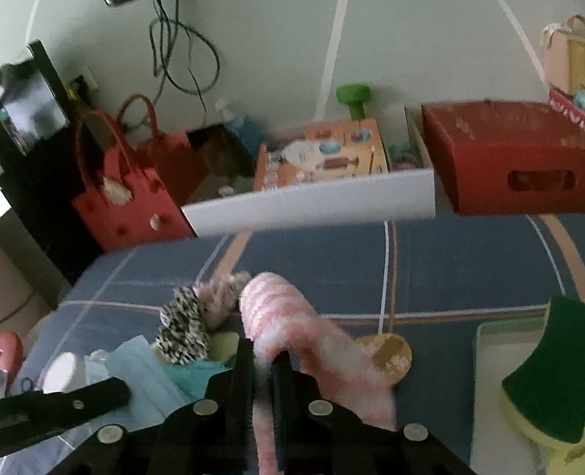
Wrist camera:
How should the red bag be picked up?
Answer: It should be lifted by its handles.
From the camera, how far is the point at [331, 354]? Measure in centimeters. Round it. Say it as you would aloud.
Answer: Twelve centimetres.
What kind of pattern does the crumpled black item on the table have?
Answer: It has a mottled pattern of black and white patches.
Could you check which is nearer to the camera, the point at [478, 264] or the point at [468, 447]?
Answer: The point at [468, 447].
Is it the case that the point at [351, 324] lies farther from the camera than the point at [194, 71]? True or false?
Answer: False.
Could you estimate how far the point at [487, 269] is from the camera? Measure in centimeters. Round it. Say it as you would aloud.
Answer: Twenty-seven centimetres.
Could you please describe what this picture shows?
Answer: The picture shows a dark gripper in front of a pale pink cloth at a dark blue table, with other crumpled fabrics, a red bag, a red box and a white container around it.
